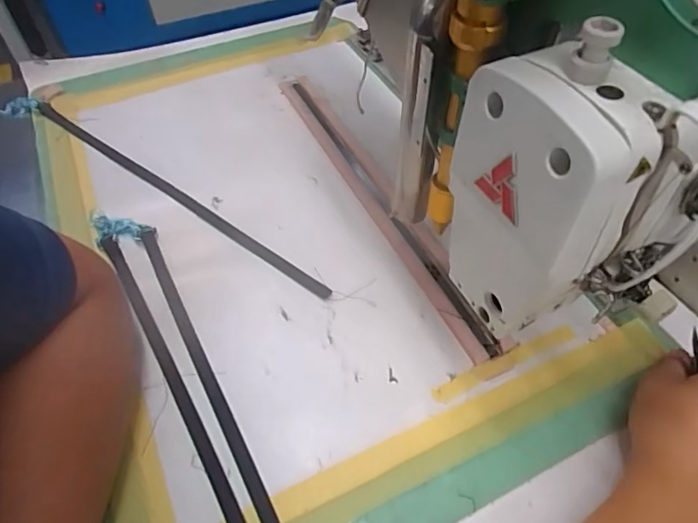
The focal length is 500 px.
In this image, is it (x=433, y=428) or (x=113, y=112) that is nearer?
(x=433, y=428)

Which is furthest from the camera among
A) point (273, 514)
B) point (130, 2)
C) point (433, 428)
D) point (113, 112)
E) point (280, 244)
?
point (130, 2)

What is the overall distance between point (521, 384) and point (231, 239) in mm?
311

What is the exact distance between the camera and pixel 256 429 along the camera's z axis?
15.83 inches

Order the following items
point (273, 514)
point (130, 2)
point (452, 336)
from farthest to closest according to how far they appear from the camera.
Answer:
1. point (130, 2)
2. point (452, 336)
3. point (273, 514)

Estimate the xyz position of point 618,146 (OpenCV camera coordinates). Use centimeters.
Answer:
(11.8, -5.0, 22.1)

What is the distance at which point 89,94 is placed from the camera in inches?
26.90

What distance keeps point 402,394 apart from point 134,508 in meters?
0.218

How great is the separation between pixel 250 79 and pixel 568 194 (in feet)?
1.904

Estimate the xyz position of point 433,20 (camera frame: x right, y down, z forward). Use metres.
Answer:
(0.057, -0.164, 0.342)

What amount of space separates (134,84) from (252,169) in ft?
0.835

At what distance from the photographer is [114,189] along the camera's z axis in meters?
0.573

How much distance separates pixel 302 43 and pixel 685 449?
2.274ft

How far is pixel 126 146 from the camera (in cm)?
61.1

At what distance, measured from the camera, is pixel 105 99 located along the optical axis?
67.8 cm

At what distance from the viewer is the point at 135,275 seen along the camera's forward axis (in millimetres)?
491

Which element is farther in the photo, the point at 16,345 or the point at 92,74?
the point at 92,74

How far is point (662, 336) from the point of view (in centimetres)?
44.1

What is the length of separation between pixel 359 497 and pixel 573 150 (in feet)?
0.917

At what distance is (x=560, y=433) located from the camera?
15.51 inches

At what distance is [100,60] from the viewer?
0.718 m

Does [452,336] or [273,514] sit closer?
[273,514]

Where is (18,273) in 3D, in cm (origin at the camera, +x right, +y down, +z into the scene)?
(-23.7, 0.9, 35.9)
